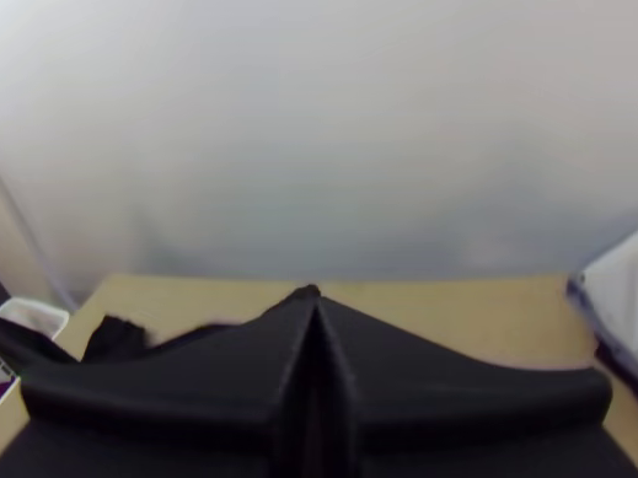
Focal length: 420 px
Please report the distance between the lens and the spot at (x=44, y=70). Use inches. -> 26.2 in
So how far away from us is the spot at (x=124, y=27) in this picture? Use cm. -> 56.0 cm
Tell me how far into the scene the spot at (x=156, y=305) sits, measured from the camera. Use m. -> 0.735 m
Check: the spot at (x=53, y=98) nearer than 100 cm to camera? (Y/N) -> Y
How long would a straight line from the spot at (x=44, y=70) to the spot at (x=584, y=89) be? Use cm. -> 92.4 cm
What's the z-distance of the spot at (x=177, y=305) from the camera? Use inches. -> 28.2 in
